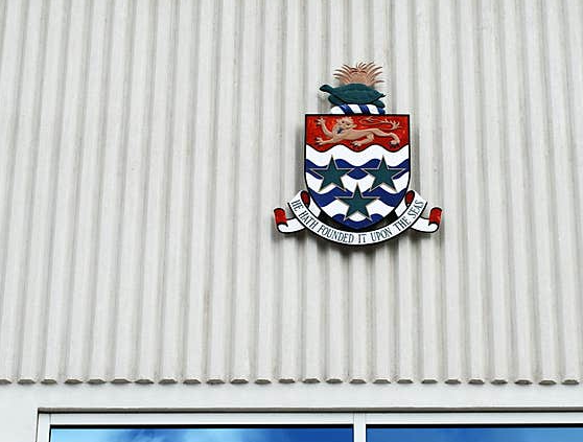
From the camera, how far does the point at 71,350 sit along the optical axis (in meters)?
9.45

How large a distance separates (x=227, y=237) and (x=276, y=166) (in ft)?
2.16

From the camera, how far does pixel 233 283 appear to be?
9.58 metres

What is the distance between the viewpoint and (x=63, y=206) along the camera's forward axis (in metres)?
9.84

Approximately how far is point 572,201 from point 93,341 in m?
3.62

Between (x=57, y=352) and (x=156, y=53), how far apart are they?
95.7 inches

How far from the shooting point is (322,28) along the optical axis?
10286 mm

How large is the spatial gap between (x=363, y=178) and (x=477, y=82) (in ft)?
3.97

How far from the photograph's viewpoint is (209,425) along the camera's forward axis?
9.37m

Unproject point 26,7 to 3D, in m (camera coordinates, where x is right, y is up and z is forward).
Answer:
(-2.06, 1.66, 10.47)

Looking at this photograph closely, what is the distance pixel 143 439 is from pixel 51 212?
1.82 m

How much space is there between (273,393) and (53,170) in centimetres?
237

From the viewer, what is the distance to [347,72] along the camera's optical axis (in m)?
10.1

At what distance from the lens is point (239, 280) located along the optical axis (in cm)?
957

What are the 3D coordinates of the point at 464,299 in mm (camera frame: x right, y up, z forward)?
(1242, -563, 9475)

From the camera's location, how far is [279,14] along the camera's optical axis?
1034cm

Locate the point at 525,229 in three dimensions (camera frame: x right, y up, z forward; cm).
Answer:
(171, -6, 962)

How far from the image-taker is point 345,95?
997 cm
